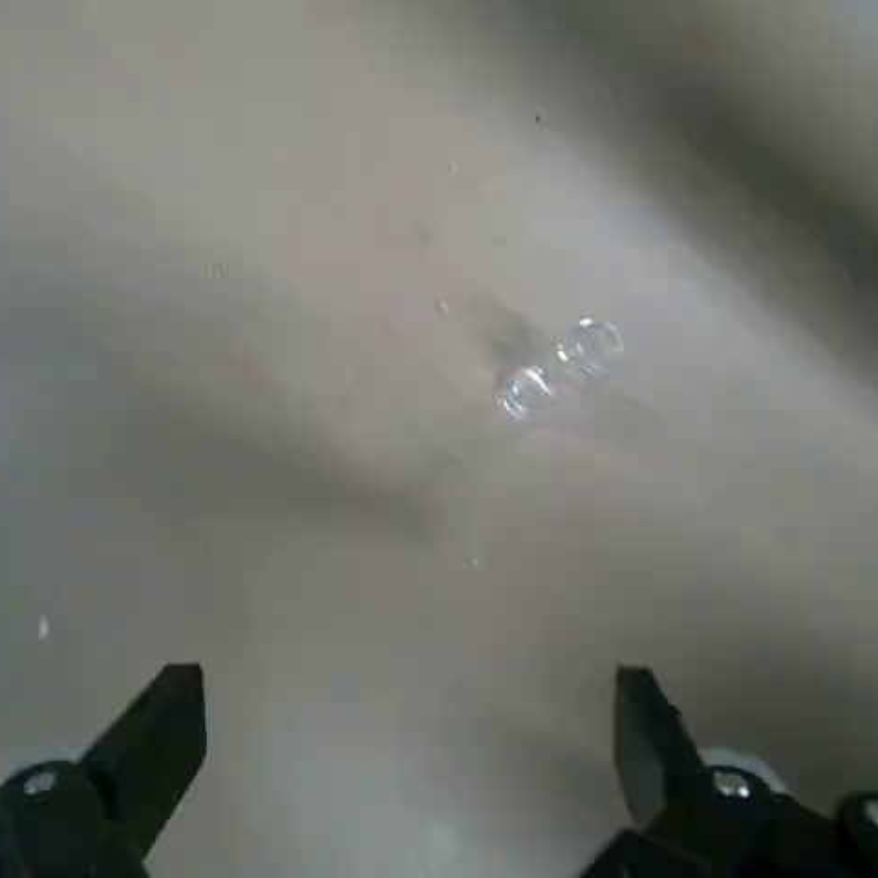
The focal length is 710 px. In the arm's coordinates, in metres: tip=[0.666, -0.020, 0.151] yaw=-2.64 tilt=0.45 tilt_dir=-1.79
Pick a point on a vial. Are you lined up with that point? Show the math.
Vial: at (558, 366)
Where the gripper would land: (326, 640)
Gap right in the picture ≈ 0.109 m
Gap up in the picture ≈ 0.131 m
Picture right, in the arm's axes = (cos(yaw), sin(yaw)) = (cos(-2.64), sin(-2.64)) = (-0.877, -0.481)
Picture up, in the arm's axes = (-sin(yaw), cos(yaw)) = (0.481, -0.877)
Move = gap right * picture right + gap up * picture up = 0.109 * (-0.877, -0.481) + 0.131 * (0.481, -0.877) = (-0.033, -0.167) m
Goal = tip + move = (0.666, -0.020) + (-0.033, -0.167) = (0.633, -0.187) m
Distance to move = sqrt((-0.033)^2 + (-0.167)^2) = 0.170 m
Lined up (within 0.02 m)? 0.170 >= 0.02, so no
